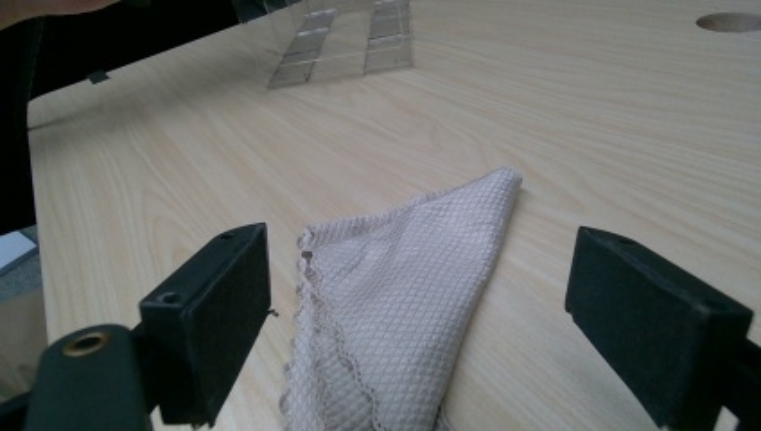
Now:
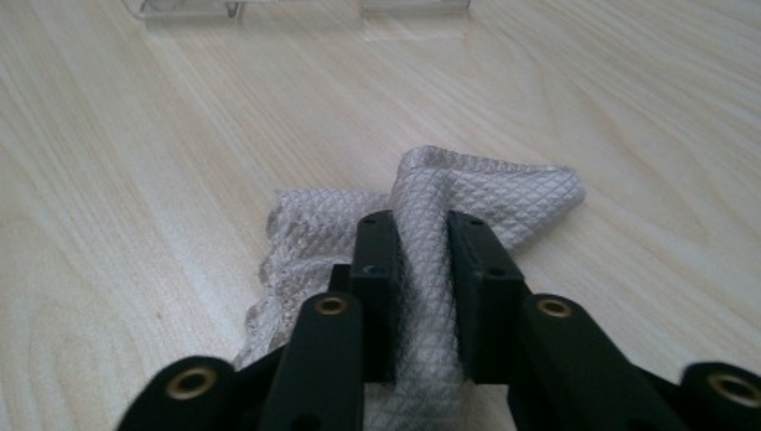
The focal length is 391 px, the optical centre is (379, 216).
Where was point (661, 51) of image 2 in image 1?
[554, 121]
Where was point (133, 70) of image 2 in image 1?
[239, 176]
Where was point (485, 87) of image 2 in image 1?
[444, 154]
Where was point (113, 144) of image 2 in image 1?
[230, 210]
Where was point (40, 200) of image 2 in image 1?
[191, 240]
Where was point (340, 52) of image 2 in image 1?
[357, 151]
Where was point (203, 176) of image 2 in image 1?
[280, 218]
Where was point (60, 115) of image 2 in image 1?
[200, 201]
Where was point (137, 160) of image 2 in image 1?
[243, 216]
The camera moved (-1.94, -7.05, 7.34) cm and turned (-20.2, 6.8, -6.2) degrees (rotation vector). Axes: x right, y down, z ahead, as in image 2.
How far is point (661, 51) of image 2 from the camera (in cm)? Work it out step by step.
Same point in image 1: (554, 121)
Lens distortion: small
Corrected for the turn = (554, 121) rotated by (20.2, -6.8, 6.2) degrees = (540, -16)
Shift in x = 540 - 661 = -121 px
Pixels from centre = 540 - 379 = 161 px
Depth = (focal length * move right - pixels from centre * move ahead) / shift = (391 * (-1.94) - 161 * 7.34) / (-121) = (-758.54 - 1181.74) / (-121) = -1940.28 / (-121) = 16.0 cm
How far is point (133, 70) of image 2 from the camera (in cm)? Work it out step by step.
Same point in image 1: (239, 176)
Lens distortion: small
Corrected for the turn = (239, 176) rotated by (20.2, -6.8, 6.2) degrees = (178, -3)
Shift in y = -3 - 70 = -73 px
Pixels from centre = -3 - 216 = -219 px
Depth = (focal length * move down - pixels from centre * move ahead) / shift = (391 * (-7.05) - (-219) * 7.34) / (-73) = (-2756.55 - (-1607.46)) / (-73) = -1149.09 / (-73) = 15.7 cm
